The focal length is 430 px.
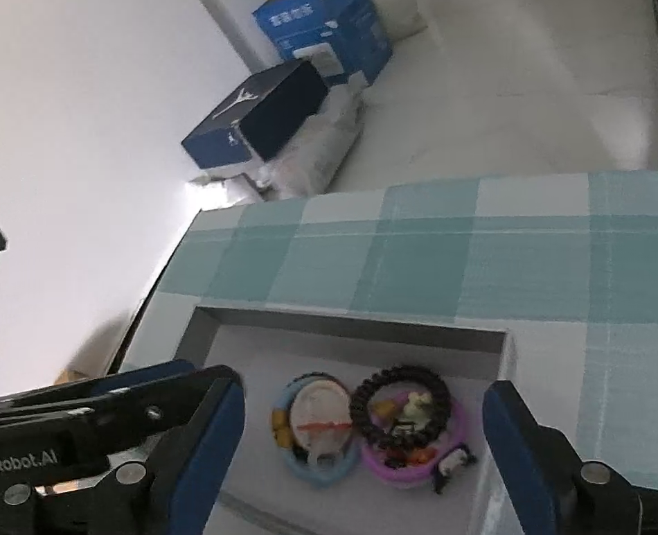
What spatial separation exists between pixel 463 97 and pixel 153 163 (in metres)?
0.85

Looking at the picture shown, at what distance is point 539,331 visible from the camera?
0.20 meters

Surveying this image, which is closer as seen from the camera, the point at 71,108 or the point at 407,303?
the point at 407,303

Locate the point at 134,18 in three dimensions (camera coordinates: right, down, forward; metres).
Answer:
(-0.535, -0.662, 0.919)

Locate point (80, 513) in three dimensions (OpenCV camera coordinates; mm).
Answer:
(-52, 49, 65)

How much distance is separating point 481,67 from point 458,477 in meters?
1.22

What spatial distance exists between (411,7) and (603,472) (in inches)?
64.08

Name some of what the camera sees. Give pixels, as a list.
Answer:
- purple bracelet [397, 476]
- black coil hair tie [401, 407]

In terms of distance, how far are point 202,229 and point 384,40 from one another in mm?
1220

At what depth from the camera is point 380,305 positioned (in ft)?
0.85

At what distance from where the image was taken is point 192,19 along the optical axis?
1.06 meters

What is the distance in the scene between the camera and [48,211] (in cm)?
84.5

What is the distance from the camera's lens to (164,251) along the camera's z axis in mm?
1110

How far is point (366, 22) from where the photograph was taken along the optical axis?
1.23m

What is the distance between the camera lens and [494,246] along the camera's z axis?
0.796ft

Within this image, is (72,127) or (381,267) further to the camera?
(72,127)

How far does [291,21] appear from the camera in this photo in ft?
3.90

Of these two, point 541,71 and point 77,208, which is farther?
point 541,71
